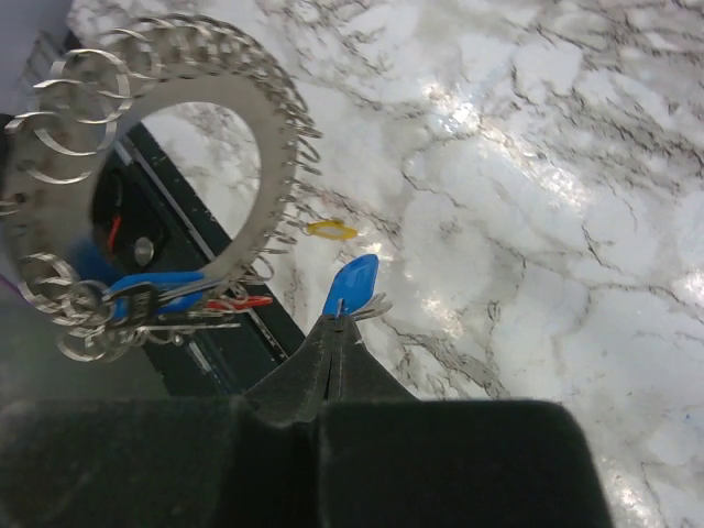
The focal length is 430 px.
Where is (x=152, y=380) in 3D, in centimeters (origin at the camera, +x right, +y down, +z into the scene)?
(-20.8, 11.7, 44.1)

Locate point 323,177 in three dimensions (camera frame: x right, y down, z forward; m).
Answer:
(-0.025, -0.071, 0.348)

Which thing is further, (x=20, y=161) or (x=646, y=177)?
(x=646, y=177)

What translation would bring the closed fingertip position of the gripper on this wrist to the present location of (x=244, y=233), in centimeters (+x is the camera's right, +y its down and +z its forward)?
(-5.2, -3.7, 7.9)

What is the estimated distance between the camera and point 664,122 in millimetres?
238

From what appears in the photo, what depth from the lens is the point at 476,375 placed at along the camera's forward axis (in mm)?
284

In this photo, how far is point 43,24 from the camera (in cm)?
56.6

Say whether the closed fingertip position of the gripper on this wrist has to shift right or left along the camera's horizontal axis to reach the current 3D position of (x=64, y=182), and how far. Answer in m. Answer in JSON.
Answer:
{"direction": "left", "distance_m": 0.088}

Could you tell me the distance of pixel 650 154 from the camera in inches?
9.48

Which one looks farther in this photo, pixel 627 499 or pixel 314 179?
pixel 314 179

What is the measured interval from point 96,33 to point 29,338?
0.40 metres

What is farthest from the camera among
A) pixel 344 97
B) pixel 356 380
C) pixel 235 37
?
pixel 344 97

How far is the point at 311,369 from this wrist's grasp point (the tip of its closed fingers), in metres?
0.06

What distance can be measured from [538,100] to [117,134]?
0.24 metres

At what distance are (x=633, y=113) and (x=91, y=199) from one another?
10.93 inches

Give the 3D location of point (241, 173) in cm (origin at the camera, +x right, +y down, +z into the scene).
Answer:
(-10.3, -8.5, 39.2)

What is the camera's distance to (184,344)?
41.7cm

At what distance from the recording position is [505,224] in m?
0.28

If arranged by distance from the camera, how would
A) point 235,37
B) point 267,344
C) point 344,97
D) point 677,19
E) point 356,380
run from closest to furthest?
point 356,380 → point 235,37 → point 677,19 → point 344,97 → point 267,344

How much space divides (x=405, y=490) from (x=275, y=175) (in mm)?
206

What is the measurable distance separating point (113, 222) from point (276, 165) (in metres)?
0.34

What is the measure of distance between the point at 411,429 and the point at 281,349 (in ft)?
1.14

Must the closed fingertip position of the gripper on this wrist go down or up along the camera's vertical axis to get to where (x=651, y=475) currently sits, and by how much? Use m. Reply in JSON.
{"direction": "down", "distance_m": 0.096}

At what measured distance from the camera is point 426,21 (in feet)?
1.01

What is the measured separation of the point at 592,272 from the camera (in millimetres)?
254

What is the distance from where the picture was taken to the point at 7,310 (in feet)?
1.96

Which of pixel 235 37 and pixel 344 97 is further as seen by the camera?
pixel 344 97
